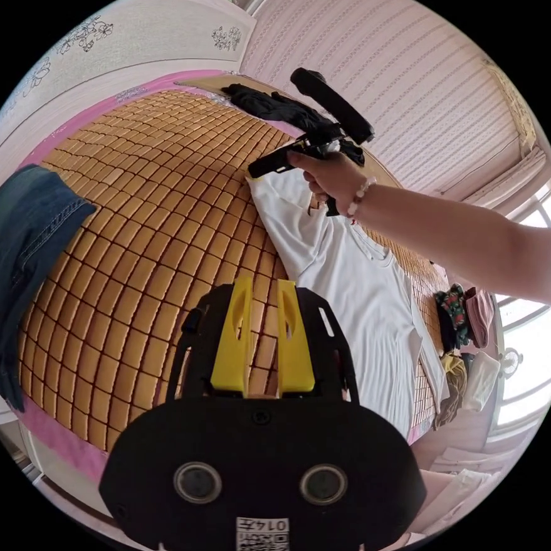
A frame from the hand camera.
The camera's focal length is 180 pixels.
Which of the two, the point at [386, 346] or the point at [274, 237], is further from the camera?
point at [386, 346]
How far back from the lens is the point at [182, 185] (cm)? Number only.
23.5
Which of the point at [367, 157] and the point at [230, 140] is the camera farther from?
point at [367, 157]
From this vantage point, how far off is the point at [257, 128] (cm)? Number only.
41.9
